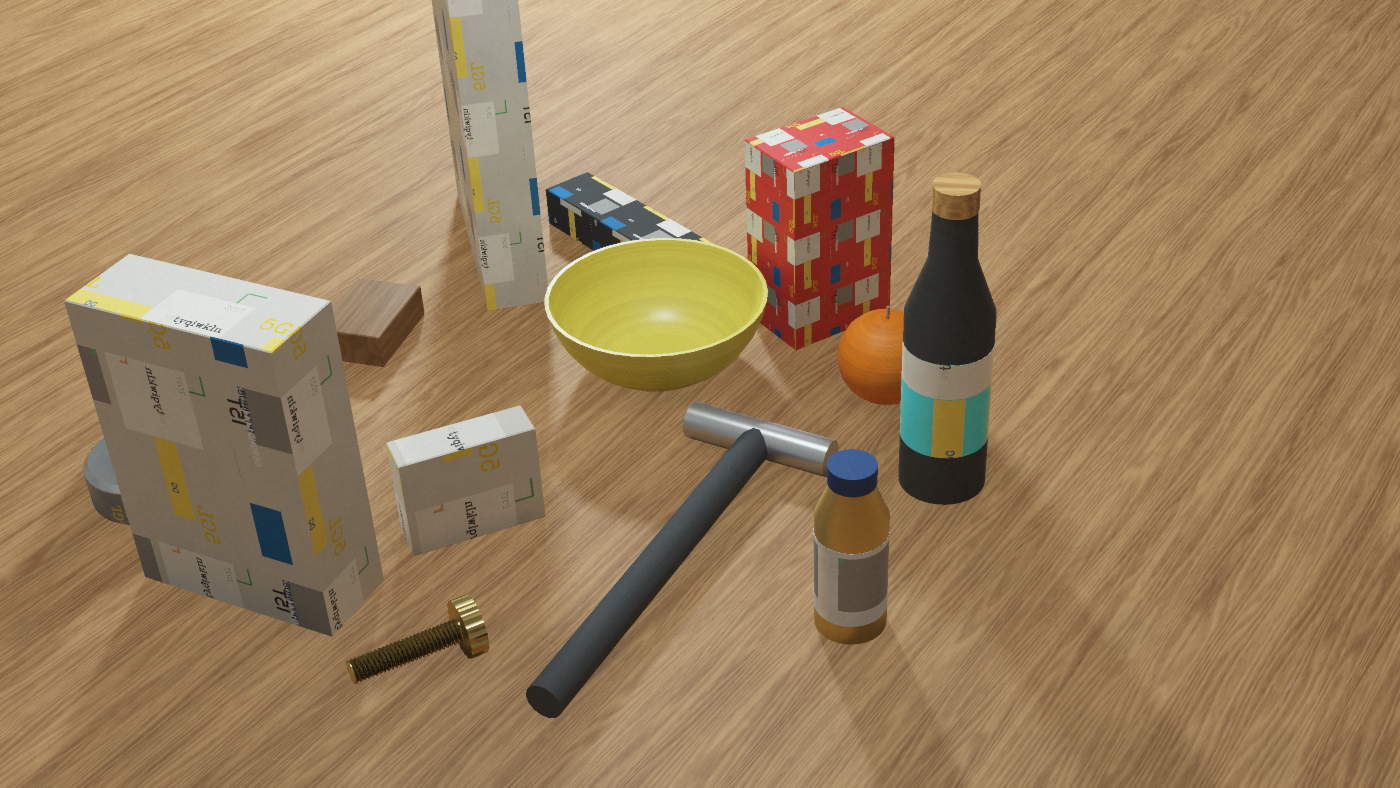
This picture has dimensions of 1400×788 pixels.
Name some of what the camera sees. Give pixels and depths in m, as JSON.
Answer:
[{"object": "block", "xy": [376, 320], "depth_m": 1.357}]

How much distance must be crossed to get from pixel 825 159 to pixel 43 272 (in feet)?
2.28

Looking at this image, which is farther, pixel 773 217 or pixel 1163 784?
pixel 773 217

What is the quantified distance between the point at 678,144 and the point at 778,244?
0.36m

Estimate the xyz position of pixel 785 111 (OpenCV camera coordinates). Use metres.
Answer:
(0.083, -0.274, 1.691)

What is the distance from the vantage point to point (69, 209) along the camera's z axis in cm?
158.5

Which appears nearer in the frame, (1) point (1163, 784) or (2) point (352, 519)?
(1) point (1163, 784)

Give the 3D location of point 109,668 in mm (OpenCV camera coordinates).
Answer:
(-369, 172, 1089)

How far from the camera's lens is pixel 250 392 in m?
1.01

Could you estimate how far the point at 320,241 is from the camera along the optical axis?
151.9cm

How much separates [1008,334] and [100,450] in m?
0.68

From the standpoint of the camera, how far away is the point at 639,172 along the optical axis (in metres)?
1.60

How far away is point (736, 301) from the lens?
4.441 feet

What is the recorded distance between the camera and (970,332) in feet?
3.64

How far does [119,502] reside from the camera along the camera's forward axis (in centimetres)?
118.9

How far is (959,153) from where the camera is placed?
63.24 inches

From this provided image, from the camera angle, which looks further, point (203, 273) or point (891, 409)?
point (891, 409)

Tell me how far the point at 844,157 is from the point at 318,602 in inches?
19.61
